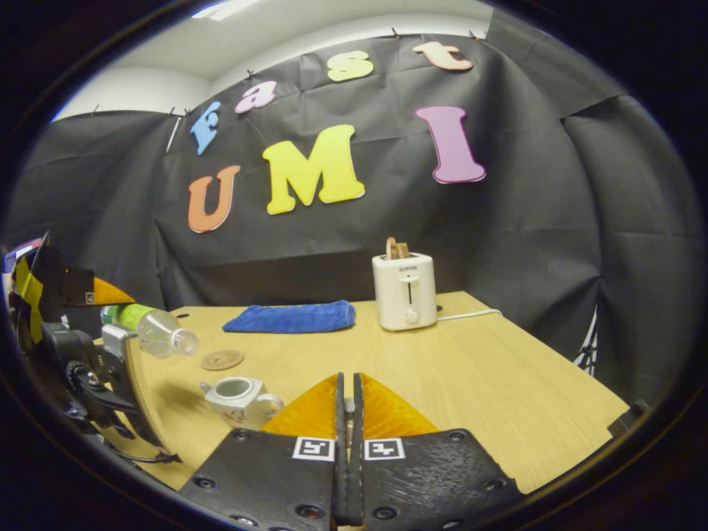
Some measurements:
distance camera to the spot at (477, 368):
27 cm
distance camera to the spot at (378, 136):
65 cm
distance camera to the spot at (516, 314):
56 cm
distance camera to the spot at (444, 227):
63 cm
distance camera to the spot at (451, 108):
54 cm
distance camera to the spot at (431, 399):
22 cm
